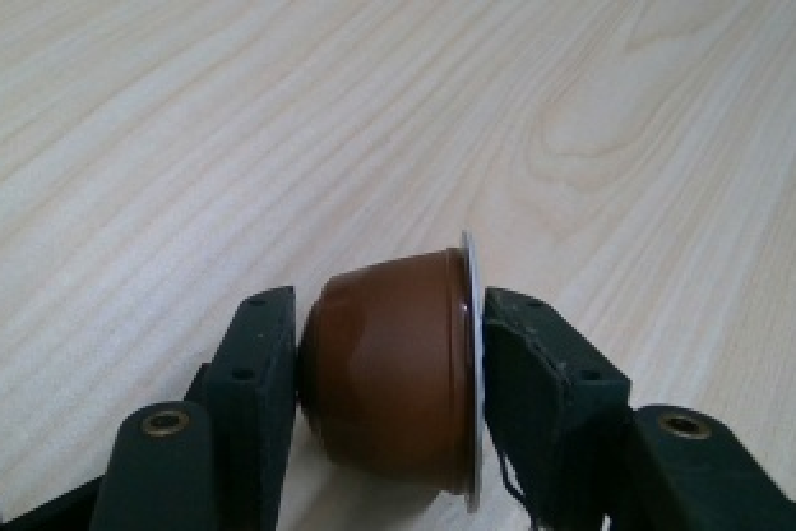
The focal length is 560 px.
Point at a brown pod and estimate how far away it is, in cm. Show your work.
Pixel: (391, 376)
Endpoints: (302, 368), (478, 371)
Span in pixels = √((478 − 302)² + (371 − 368)²) = 176 px
Physical span ≈ 2.9 cm
Depth = focal length × physical span ÷ span in pixels = 560 × 2.9 ÷ 176 = 9.2 cm
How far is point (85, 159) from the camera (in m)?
0.151
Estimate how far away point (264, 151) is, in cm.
16.1
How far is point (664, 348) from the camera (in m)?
0.152
